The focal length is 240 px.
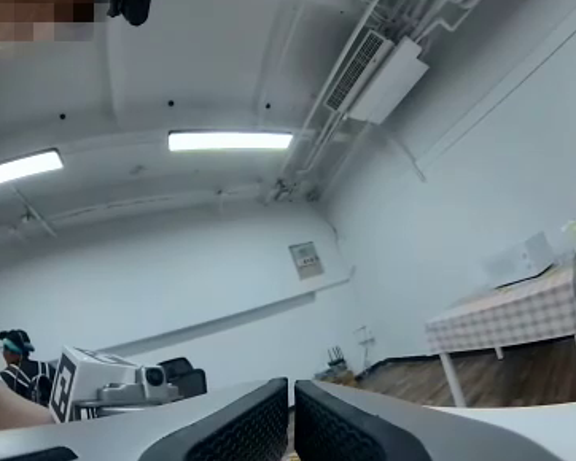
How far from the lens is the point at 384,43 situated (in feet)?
5.75

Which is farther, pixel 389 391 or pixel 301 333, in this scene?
pixel 301 333

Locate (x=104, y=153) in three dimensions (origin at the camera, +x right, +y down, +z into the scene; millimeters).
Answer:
(-1949, -871, 2205)

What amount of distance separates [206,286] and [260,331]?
34.97 inches

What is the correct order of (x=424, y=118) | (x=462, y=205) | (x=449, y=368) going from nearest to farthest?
(x=449, y=368) < (x=462, y=205) < (x=424, y=118)

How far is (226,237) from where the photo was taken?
10.763ft

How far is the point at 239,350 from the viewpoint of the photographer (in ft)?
8.76

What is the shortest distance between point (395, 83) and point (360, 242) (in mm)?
2132

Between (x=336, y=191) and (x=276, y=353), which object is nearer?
(x=276, y=353)

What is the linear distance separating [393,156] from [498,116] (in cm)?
127.5

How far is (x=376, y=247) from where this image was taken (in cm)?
322.4

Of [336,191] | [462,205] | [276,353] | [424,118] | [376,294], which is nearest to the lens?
[462,205]

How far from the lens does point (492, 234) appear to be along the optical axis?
186.4cm

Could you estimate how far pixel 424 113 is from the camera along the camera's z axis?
234.7cm

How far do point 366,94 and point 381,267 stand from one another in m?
2.16

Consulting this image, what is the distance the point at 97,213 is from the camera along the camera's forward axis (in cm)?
261.8

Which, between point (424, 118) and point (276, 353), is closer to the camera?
point (424, 118)

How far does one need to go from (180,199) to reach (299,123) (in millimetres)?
1824

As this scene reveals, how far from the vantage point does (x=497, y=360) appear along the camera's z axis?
1596 millimetres

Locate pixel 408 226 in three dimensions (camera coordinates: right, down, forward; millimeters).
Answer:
(1443, -70, 2735)

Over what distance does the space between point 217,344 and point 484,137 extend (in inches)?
140.86

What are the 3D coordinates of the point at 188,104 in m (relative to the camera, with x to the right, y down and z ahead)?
(-1.015, -1.322, 2.293)

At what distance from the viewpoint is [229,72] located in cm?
217.2
